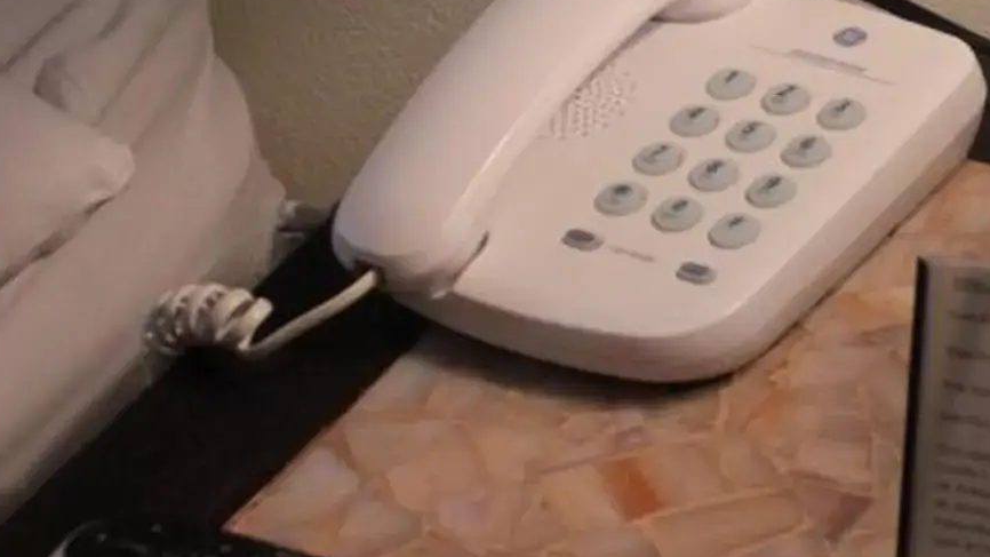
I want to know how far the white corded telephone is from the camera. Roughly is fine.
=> 151 centimetres.
